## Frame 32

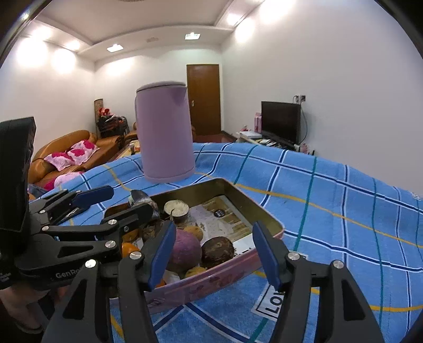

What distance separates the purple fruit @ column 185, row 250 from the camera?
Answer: 15.1 cm
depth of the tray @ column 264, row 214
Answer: 19.3 cm
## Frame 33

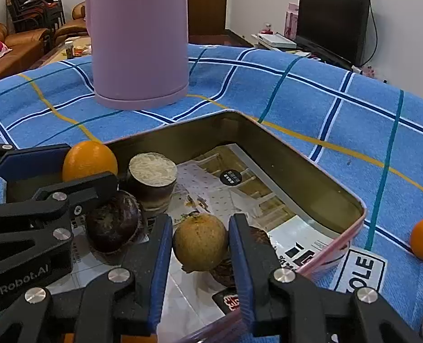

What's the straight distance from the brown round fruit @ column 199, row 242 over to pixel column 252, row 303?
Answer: 4.8 cm
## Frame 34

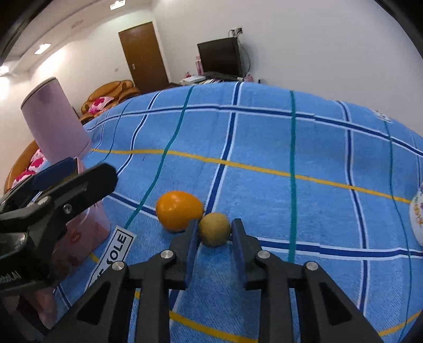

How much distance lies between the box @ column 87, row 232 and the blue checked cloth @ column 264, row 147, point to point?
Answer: 21.2 cm
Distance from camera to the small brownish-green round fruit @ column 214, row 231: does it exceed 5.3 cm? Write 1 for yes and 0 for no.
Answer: 1
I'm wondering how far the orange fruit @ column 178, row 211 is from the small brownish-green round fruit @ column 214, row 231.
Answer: 3.5 cm
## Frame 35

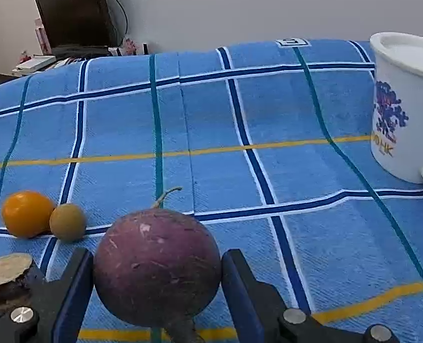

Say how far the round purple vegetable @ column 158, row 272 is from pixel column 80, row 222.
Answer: 11.3 cm
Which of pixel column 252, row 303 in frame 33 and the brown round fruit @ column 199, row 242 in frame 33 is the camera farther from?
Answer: the brown round fruit @ column 199, row 242 in frame 33
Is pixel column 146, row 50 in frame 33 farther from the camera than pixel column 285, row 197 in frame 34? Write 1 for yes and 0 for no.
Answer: 1
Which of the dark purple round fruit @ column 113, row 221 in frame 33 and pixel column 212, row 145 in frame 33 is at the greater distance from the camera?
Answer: pixel column 212, row 145 in frame 33
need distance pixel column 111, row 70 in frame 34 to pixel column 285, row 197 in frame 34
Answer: 446.4 cm
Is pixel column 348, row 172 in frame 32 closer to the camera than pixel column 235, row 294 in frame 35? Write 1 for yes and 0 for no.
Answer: 0
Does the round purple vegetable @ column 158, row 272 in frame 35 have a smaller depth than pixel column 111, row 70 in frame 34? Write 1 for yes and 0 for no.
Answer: 1
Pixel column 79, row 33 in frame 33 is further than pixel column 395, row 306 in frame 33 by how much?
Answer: 253.7 cm
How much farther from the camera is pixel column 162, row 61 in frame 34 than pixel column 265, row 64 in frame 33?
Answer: 280.0 cm
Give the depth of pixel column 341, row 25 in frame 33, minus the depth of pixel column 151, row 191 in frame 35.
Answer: 126.6 cm
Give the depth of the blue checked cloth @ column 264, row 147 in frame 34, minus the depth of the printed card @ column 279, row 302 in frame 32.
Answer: 5.9 cm
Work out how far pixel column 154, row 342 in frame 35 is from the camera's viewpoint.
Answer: 13.5 cm
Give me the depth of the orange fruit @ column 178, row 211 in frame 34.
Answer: 12.8 cm
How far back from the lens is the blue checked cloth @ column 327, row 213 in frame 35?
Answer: 19.0 cm
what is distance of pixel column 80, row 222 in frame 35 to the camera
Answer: 18.8 cm
